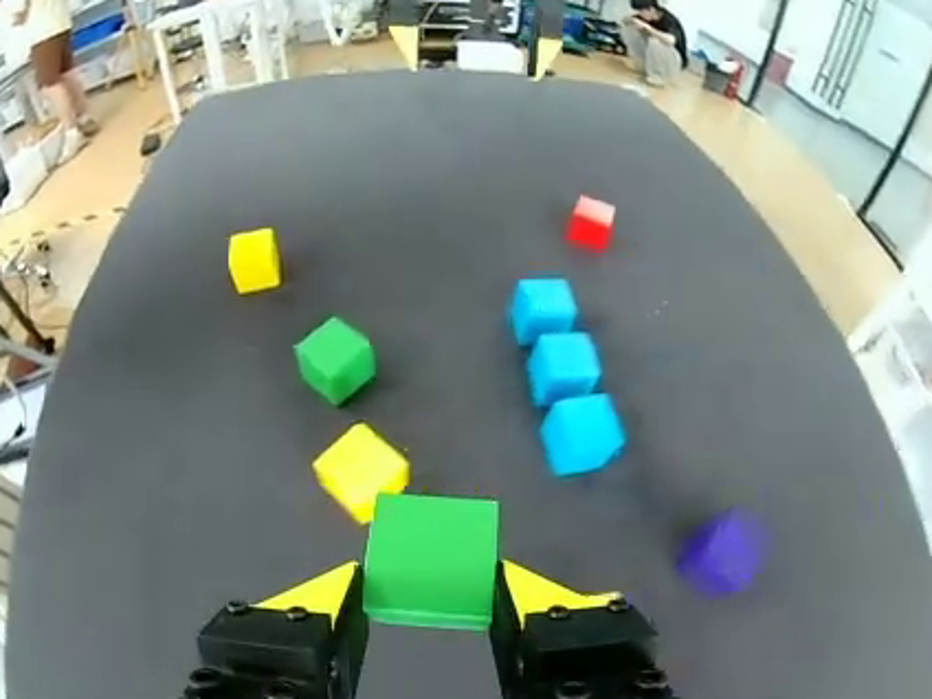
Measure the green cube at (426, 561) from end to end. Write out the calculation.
Physical span ≈ 3.0 cm
Edges: (366, 557), (497, 566)
Span in pixels = √((497 - 366)² + (566 - 557)²) = 131 px
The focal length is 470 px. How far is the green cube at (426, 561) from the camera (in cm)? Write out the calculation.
Depth = focal length × physical span / span in pixels = 470 × 3.0 / 131 = 10.8 cm
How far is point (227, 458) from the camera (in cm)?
23.3
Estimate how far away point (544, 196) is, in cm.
37.6
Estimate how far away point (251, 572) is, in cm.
20.3
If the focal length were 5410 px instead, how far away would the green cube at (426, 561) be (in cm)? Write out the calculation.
Depth = focal length × physical span / span in pixels = 5410 × 3.0 / 131 = 123.9 cm
